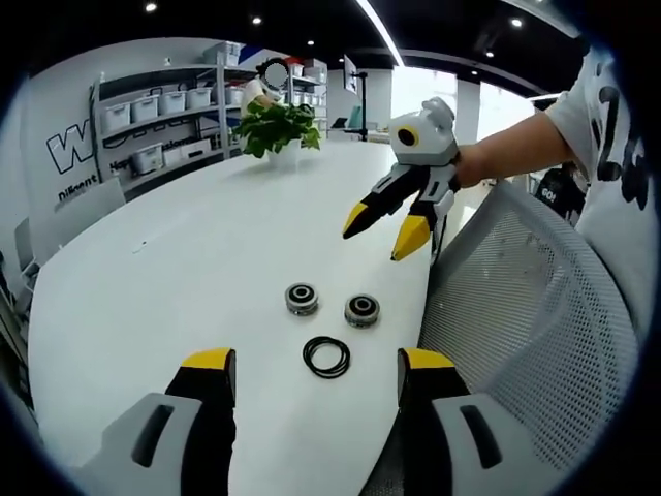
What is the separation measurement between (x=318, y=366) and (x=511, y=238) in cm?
27.1

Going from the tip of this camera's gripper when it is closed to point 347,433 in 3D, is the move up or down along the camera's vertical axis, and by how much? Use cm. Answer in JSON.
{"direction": "down", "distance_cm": 10.5}

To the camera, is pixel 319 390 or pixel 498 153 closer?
pixel 319 390

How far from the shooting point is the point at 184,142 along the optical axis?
6.851ft

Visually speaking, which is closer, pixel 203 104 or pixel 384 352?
pixel 384 352

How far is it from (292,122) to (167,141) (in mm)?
2331

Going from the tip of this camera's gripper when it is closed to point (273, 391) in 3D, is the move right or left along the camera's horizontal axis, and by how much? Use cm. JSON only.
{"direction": "left", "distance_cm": 5.8}

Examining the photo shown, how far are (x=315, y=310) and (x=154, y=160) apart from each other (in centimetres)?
237.9

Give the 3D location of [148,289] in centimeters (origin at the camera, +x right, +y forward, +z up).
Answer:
(-31.0, 27.9, -6.5)

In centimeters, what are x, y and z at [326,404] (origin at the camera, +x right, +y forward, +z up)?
(-0.1, 17.3, -14.5)

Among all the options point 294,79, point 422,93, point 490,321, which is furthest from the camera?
point 422,93

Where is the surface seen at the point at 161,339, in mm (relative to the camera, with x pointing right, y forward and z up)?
(-220, 210, -115)

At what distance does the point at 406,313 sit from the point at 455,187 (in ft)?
0.555

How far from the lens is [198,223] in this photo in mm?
470

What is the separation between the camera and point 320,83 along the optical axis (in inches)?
138.00

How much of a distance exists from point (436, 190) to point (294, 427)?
0.274m

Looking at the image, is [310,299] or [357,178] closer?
[310,299]

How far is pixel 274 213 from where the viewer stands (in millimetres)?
504

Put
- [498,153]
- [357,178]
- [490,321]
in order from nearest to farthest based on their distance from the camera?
[490,321] → [498,153] → [357,178]

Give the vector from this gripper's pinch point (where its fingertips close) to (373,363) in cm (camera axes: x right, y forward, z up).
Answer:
(4.5, 9.5, -6.0)

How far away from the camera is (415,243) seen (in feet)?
0.645

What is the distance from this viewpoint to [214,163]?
2401 millimetres

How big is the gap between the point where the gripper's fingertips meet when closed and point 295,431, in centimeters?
11.4

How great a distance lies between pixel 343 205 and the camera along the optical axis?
0.541 m

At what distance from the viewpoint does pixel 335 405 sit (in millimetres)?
172

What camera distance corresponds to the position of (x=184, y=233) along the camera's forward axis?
0.433 m

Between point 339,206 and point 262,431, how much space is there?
48.9 centimetres
